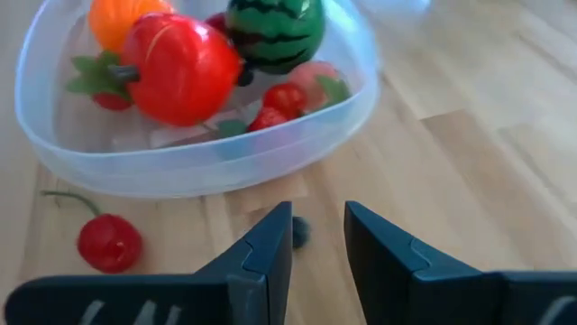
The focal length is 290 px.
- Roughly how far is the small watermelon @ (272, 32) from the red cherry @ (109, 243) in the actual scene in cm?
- 12.7 cm
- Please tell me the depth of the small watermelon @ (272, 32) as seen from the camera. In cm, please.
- 15.5 cm
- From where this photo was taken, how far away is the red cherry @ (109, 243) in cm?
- 12.2 cm
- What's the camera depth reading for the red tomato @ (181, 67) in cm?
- 13.6 cm
